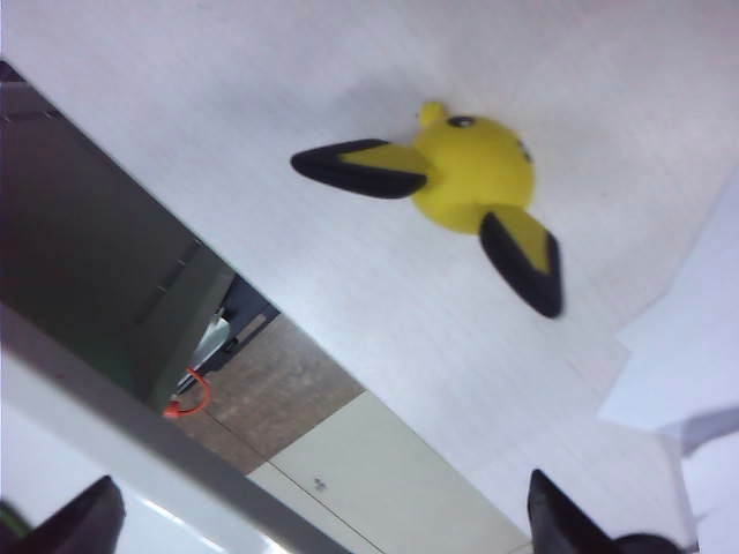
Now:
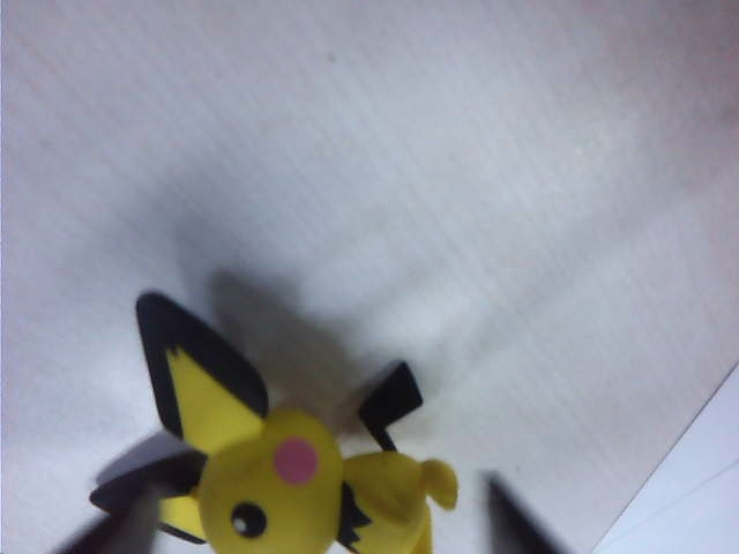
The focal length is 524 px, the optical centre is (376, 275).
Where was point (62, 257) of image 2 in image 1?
out of view
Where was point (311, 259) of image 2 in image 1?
out of view
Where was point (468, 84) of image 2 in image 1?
out of view
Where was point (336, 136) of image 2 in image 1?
out of view
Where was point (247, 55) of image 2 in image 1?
out of view
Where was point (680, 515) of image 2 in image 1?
out of view
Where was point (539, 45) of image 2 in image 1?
out of view
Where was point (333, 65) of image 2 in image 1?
out of view
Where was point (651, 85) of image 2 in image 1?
out of view
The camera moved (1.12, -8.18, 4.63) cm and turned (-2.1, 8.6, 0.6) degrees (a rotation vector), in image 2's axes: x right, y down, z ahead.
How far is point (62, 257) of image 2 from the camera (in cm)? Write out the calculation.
Same point in image 1: out of view, so can't triangulate
Depth ~ 9.8 cm
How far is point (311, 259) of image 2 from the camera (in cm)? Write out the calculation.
Same point in image 1: out of view, so can't triangulate
Depth ~ 10.2 cm
